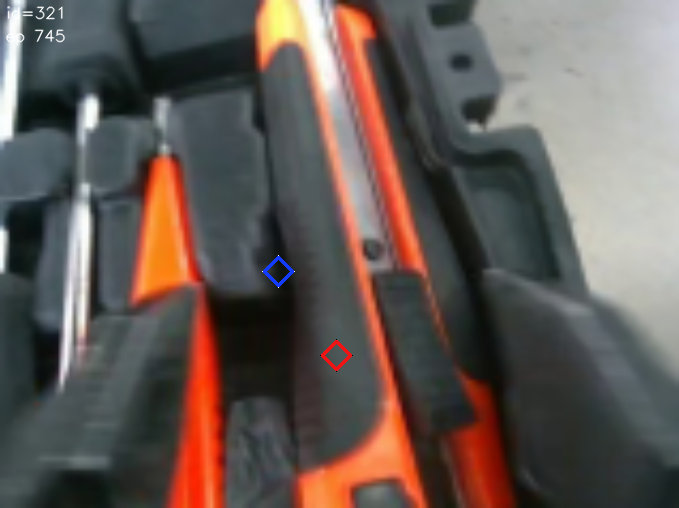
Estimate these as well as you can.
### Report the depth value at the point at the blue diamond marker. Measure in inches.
Estimated at 4.2 in.

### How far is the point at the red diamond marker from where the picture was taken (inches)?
Estimated at 3.7 in.

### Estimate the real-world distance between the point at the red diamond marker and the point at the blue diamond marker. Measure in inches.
Around 0.9 in, point to point.

